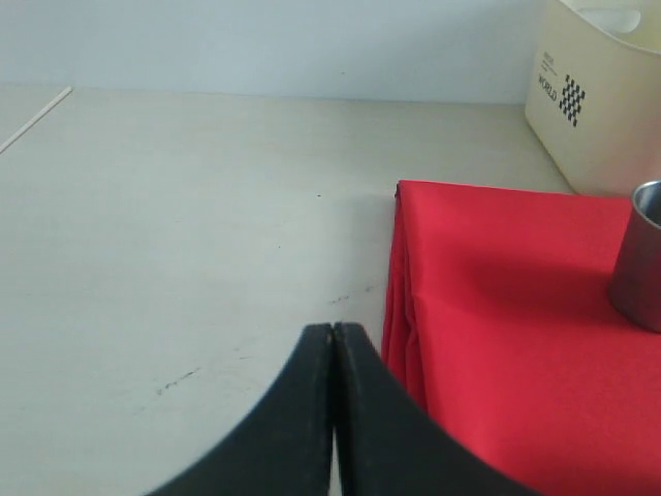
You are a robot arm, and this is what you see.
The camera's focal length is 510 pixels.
Work out how far pixel (586, 361) is from the camera's viewpoint. [m] Answer in JSON. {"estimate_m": 0.314}
Which is closer to where the photo was taken from, pixel (286, 113) or pixel (565, 211)? Answer in JSON. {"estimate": "pixel (565, 211)"}
Which is farther away in this picture, pixel (464, 400) or pixel (635, 40)? Answer in JSON. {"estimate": "pixel (635, 40)"}
Is pixel (36, 313) less than 0.1 metres away from where the picture was taken? Answer in JSON. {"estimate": false}
Find the distance between pixel (281, 253) and the camera. [m] Answer in JSON. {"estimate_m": 0.404}
Estimate the true distance between pixel (36, 313) and pixel (281, 253). [m] Answer in JSON. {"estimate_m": 0.174}
need distance pixel (286, 113) to pixel (635, 40)
[m] Answer in JSON. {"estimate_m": 0.407}
Let me check the distance from pixel (464, 400) to pixel (586, 361). [m] Answer in JSON. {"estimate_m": 0.091}
